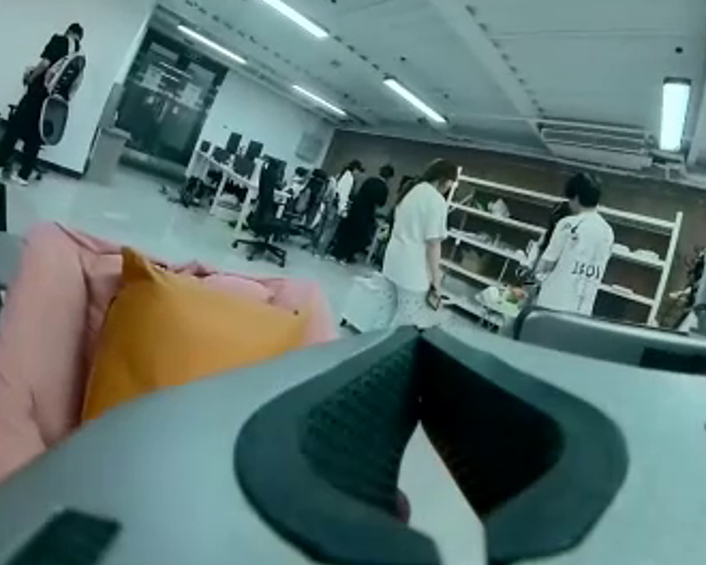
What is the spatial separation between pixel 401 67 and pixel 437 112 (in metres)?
0.809

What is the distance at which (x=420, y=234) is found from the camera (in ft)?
6.395

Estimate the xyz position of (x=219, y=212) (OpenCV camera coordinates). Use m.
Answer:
(-2.049, -0.963, 4.850)

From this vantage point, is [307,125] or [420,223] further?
[307,125]

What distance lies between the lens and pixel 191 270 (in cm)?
70.2

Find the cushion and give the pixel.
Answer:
(178,326)

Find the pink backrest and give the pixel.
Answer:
(24, 341)

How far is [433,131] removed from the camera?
4.626 metres

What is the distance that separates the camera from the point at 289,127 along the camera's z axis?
4.880 meters

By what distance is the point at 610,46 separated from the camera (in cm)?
154.3

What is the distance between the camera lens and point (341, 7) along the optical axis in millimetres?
2582

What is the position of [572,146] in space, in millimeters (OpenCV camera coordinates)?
(2799, -1606, 3280)

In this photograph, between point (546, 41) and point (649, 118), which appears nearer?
point (546, 41)

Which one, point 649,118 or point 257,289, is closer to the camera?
point 257,289

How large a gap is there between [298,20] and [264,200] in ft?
6.769

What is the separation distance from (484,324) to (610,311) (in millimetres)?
1604

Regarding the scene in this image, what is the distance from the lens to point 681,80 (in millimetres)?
1179

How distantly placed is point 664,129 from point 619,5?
49.64 inches

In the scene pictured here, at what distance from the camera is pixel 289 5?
2244mm
